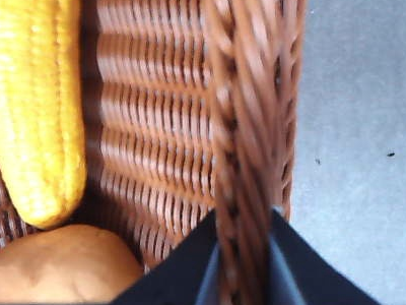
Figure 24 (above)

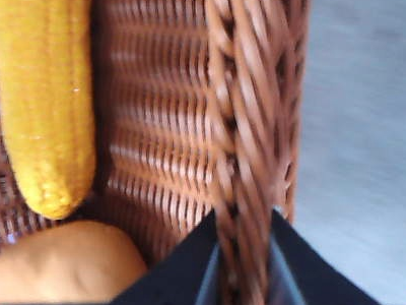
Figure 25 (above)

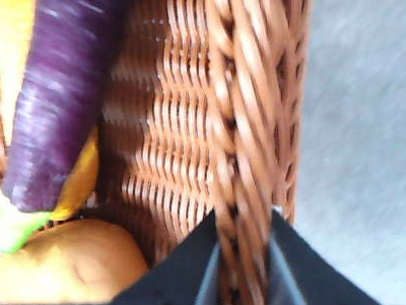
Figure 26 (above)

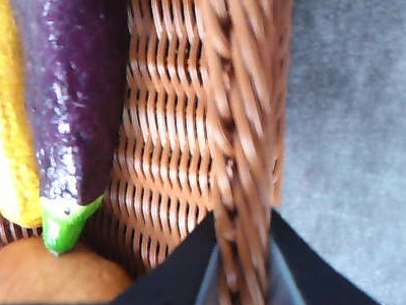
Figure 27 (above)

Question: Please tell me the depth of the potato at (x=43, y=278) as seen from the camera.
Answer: It's 188mm away.

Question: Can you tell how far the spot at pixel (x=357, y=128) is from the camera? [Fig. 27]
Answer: Roughly 143mm.

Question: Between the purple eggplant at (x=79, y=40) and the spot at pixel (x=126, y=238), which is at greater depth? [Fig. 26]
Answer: The spot at pixel (x=126, y=238) is deeper.

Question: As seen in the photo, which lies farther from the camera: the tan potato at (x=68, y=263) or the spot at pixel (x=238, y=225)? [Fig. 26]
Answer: The tan potato at (x=68, y=263).

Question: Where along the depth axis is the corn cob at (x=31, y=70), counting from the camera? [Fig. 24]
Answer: The camera is 201mm from the corn cob at (x=31, y=70).

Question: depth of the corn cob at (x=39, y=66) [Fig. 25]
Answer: The camera is 199mm from the corn cob at (x=39, y=66).

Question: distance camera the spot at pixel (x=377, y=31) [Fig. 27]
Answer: It's roughly 131mm from the lens.

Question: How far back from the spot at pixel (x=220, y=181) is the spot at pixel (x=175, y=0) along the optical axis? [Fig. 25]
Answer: Roughly 72mm.

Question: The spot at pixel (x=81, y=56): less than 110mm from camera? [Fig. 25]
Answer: no

